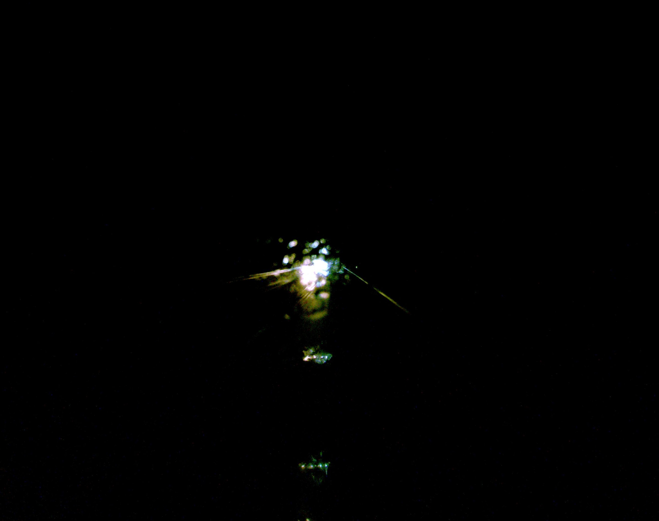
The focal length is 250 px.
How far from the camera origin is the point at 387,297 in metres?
10.2

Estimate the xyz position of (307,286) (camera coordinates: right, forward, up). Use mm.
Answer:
(-1641, 15166, -1682)

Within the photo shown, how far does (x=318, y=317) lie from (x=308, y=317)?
0.27 metres

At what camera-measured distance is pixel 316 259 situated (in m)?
35.9

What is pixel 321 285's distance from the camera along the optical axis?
15.8m

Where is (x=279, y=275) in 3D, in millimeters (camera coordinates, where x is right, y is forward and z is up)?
(-5648, 25641, -1740)

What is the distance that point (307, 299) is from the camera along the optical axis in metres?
10.0

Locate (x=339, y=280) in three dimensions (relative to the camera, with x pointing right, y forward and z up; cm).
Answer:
(43, 1916, -166)

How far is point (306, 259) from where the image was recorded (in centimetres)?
3575

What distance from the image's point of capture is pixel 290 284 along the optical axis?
1621cm

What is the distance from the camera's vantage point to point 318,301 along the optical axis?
929 cm

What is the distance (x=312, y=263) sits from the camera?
118ft

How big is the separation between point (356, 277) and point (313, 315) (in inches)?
624

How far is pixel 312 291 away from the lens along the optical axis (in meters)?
12.6
